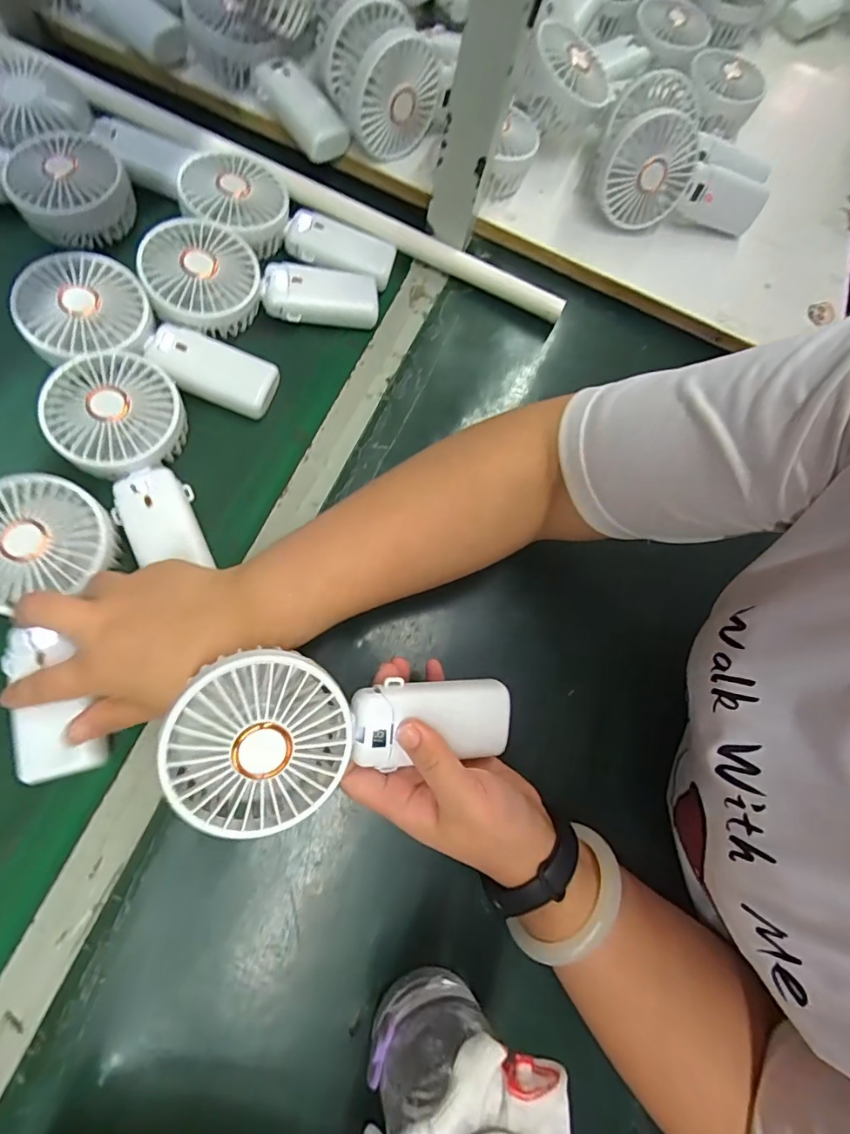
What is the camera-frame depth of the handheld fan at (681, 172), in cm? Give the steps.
Opposite edges: (596, 177), (766, 176)
Actual span parallel to the image plane ~ 16.3 cm
Span in pixels = sqrt((766 - 596)**2 + (177 - 176)**2) = 170 px
Focal length ~ 510 px
Distance = focal length * actual span / span in pixels = 510 * 16.3 / 170 = 48.9 cm
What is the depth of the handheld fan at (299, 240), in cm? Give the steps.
Opposite edges: (179, 170), (394, 260)
Actual span parallel to the image plane ~ 20.9 cm
Span in pixels = sqrt((394 - 179)**2 + (260 - 170)**2) = 233 px
Distance = focal length * actual span / span in pixels = 510 * 20.9 / 233 = 45.7 cm
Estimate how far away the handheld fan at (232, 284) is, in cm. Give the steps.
Opposite edges: (137, 252), (375, 326)
Actual span parallel to the image plane ~ 20.8 cm
Span in pixels = sqrt((375 - 137)**2 + (326 - 252)**2) = 249 px
Distance = focal length * actual span / span in pixels = 510 * 20.8 / 249 = 42.6 cm
